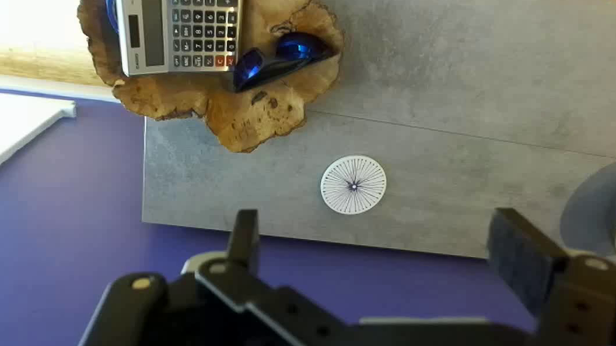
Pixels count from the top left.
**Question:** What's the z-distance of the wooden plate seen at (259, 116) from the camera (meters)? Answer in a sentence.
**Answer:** The camera sees the wooden plate seen at (259, 116) at a depth of 0.577 metres.

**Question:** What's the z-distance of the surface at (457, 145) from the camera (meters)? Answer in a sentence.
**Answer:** The surface at (457, 145) is at a depth of 0.684 metres.

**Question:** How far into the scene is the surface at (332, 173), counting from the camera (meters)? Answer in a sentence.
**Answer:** Looking through the camera, the surface at (332, 173) is about 0.672 metres away.

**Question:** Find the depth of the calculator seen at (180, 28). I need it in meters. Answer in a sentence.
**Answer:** From the lens, the calculator seen at (180, 28) is about 0.506 metres away.

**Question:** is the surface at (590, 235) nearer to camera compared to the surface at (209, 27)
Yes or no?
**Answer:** No

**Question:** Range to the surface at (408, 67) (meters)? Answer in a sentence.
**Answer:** The estimated depth of the surface at (408, 67) from the camera is 0.618 metres.

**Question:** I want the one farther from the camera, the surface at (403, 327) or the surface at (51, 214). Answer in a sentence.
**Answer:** Comparing how far the surface at (403, 327) and the surface at (51, 214) are from the camera, the farther is the surface at (51, 214).

